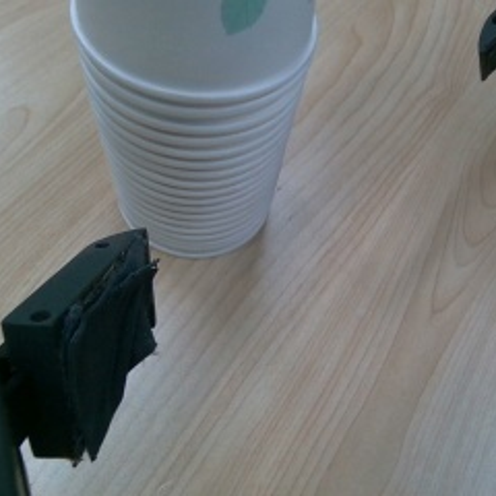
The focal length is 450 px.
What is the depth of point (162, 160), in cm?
14.3
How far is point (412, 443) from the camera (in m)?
0.18
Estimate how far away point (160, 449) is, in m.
0.16
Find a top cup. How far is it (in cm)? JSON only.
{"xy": [201, 52], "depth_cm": 11.0}
